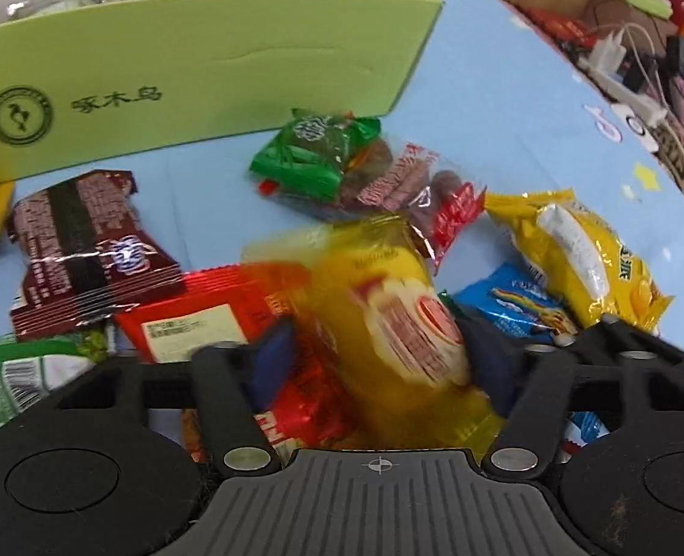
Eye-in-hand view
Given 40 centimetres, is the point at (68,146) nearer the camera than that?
yes
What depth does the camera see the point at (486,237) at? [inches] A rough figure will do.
10 inches
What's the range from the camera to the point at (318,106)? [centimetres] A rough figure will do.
26 centimetres
